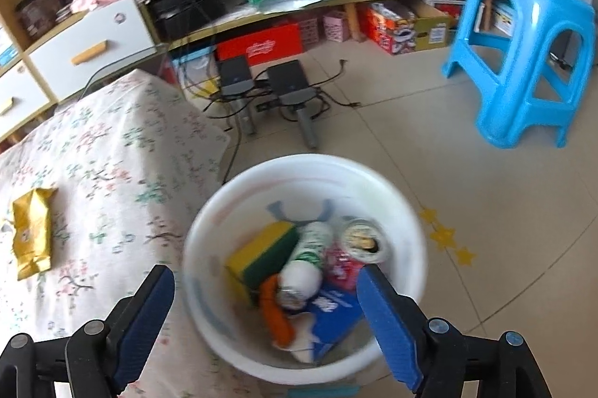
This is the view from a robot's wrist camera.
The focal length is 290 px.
Towing the yellow-green sponge and the package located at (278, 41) away from the lens together, is the yellow-green sponge the trailing one?
Answer:
Yes
With only a small cloth at hand, which would be harder to cover completely, the white bottle located at (299, 280) or the package?
Answer:
The package
In a depth image where larger numbers mean farther from the camera, which would have the larger value, the package or the yellow-green sponge?
Answer:
The package
